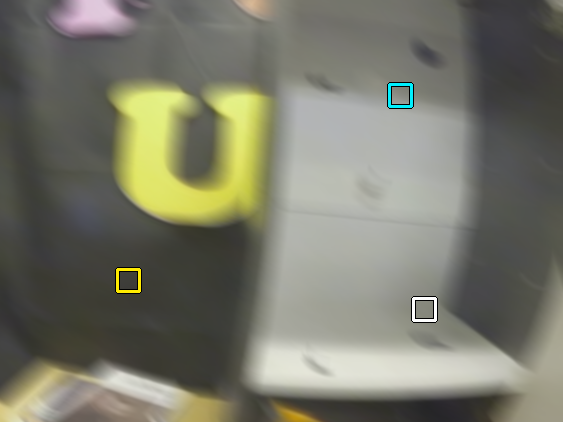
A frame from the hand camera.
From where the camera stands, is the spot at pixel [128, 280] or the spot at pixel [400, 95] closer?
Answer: spot at pixel [400, 95]
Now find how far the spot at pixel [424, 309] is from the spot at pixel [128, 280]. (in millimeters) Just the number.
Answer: 631
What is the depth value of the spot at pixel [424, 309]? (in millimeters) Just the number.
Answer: 734
